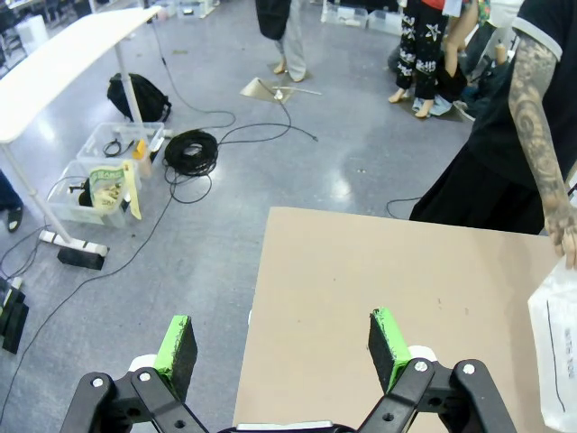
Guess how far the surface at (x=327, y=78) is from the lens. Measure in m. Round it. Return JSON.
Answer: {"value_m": 2.7}
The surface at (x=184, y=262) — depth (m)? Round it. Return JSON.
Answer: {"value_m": 1.6}
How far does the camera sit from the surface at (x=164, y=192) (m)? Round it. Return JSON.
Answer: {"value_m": 1.9}
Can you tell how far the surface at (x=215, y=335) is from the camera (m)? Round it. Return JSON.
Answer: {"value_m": 1.4}
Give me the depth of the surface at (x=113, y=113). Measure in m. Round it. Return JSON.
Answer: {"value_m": 2.5}
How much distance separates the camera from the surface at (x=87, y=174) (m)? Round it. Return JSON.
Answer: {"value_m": 2.0}
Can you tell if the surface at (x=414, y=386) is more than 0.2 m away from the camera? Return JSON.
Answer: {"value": false}
